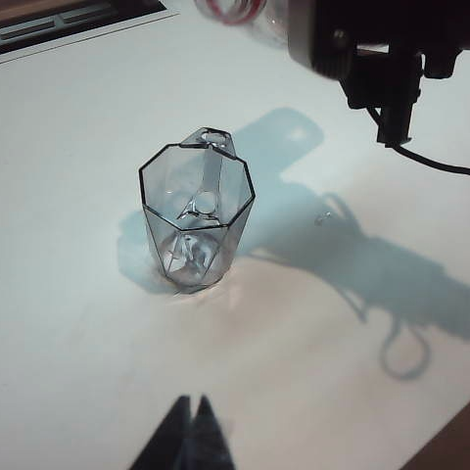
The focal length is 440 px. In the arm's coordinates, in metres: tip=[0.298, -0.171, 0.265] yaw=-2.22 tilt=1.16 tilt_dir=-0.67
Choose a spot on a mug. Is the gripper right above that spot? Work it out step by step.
Mug: pixel (198, 215)
Where the gripper would land: below the image
Gap right in the image ~ -0.014 m
Gap up in the image ~ 0.225 m
Image right, in the arm's axes = (cos(yaw), sin(yaw)) = (cos(-2.22), sin(-2.22)) = (-0.605, -0.797)
Image up, in the arm's axes = (-sin(yaw), cos(yaw)) = (0.797, -0.605)
Move = gap right * image right + gap up * image up = -0.014 * (-0.605, -0.797) + 0.225 * (0.797, -0.605) = (0.188, -0.125) m
New position = tip + move = (0.298, -0.171) + (0.188, -0.125) = (0.486, -0.296) m
Length of the move = sqrt(0.188**2 + (-0.125)**2) = 0.226 m
Lined up (within 0.02 m)? 0.226 >= 0.02, so no
